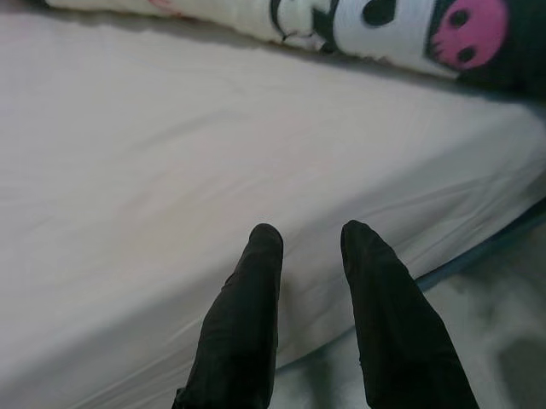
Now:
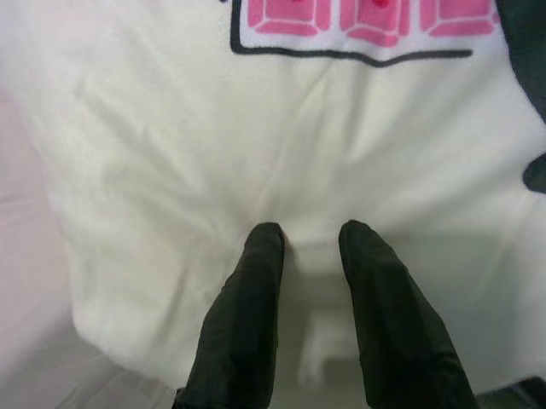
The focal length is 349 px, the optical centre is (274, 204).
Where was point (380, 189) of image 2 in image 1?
hidden
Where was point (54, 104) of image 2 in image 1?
out of view
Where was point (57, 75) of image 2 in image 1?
out of view
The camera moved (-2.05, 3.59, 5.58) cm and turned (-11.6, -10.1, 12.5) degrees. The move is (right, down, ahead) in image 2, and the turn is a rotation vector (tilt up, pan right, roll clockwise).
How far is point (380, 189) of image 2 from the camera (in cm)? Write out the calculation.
Same point in image 1: hidden, so can't triangulate
Estimated depth: about 10.1 cm
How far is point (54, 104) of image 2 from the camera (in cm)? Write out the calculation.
Same point in image 1: out of view, so can't triangulate
Estimated depth: about 10.7 cm
